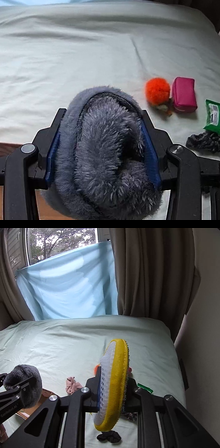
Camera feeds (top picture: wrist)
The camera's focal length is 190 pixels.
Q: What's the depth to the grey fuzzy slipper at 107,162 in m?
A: 0.084 metres.
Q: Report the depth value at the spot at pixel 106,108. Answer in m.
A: 0.098 metres.
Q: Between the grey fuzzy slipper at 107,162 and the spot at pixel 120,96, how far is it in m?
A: 0.039 metres.
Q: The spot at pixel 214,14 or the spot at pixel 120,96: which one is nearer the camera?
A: The spot at pixel 120,96.
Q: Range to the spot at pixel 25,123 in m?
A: 0.445 metres.
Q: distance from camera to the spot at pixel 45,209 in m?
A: 0.344 metres.
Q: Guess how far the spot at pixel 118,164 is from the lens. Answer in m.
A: 0.087 metres.
